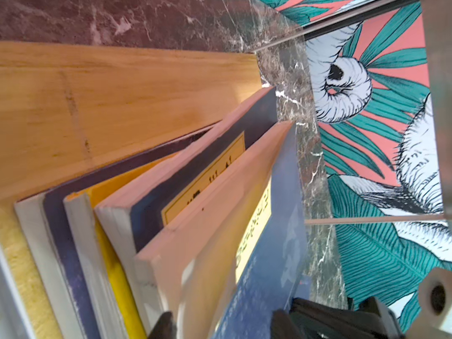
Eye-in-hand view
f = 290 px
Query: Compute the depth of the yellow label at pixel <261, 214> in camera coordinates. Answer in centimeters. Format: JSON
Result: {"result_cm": 18}
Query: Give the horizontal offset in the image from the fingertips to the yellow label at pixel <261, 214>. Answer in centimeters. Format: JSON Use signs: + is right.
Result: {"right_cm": 3}
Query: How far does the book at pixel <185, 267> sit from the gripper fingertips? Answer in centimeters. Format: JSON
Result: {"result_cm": 2}
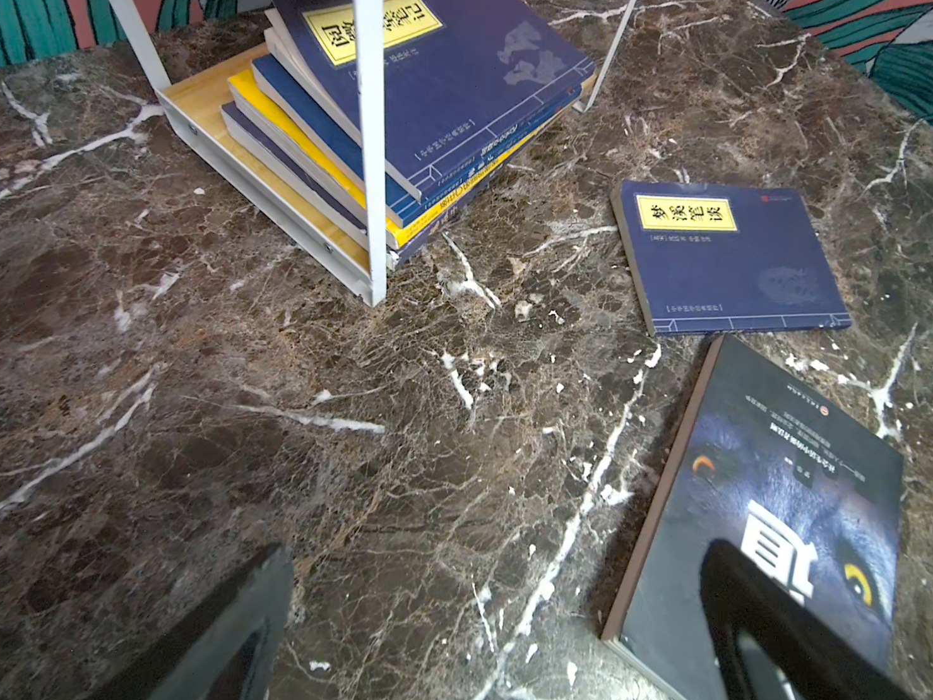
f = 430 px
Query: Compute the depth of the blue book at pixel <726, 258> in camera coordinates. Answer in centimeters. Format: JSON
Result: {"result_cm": 36}
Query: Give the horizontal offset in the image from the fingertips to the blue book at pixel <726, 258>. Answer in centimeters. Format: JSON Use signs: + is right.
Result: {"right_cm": 20}
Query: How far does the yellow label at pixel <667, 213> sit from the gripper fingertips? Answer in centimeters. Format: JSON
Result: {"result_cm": 34}
